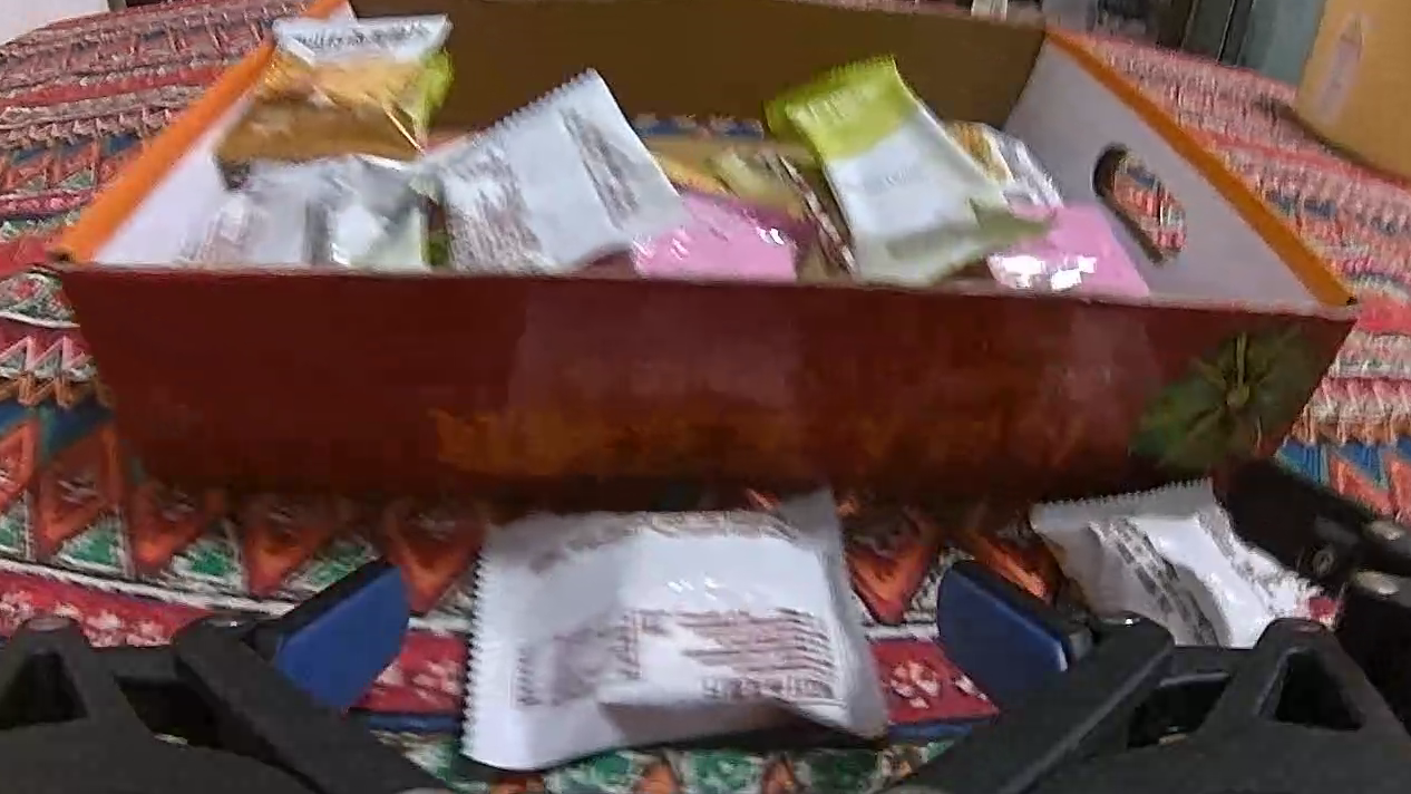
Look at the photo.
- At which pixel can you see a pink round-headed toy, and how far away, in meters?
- I can't answer that: there isn't a pink round-headed toy in the photo.
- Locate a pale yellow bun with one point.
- I can't see the pale yellow bun here.
